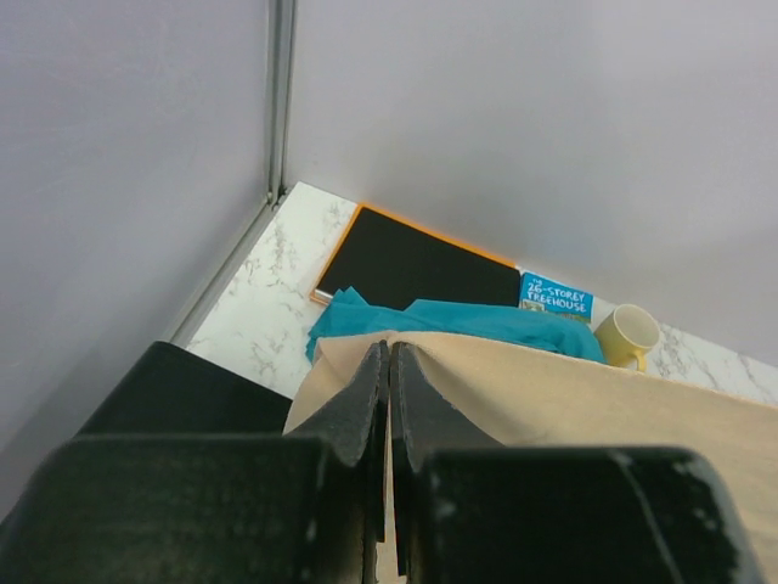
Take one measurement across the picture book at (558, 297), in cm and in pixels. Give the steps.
Physical size ≈ 13.4 cm
Opposite edges: (520, 288), (592, 306)
Size in the image = √((592 - 520)² + (306 - 288)²) = 74 px
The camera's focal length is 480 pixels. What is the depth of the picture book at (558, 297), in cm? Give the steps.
Depth = focal length · physical size / size in the image = 480 · 13.4 / 74 = 86.9 cm
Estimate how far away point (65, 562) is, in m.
0.029
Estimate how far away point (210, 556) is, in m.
0.029
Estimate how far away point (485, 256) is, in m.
0.876
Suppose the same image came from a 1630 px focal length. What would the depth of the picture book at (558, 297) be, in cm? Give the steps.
Depth = focal length · physical size / size in the image = 1630 · 13.4 / 74 = 295.2 cm
